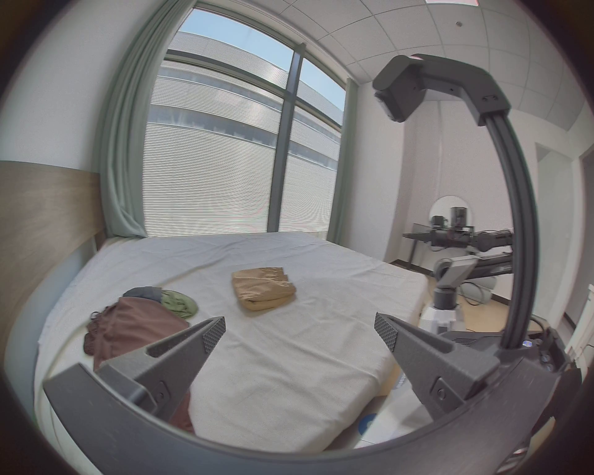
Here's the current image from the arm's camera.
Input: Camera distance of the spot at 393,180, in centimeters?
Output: 183.1 centimeters
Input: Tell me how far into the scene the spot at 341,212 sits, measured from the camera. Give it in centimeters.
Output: 230.6 centimeters
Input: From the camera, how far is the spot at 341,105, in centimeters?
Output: 205.1 centimeters
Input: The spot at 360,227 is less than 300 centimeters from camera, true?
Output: Yes
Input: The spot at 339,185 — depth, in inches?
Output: 86.1 inches
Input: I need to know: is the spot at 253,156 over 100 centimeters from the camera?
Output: Yes
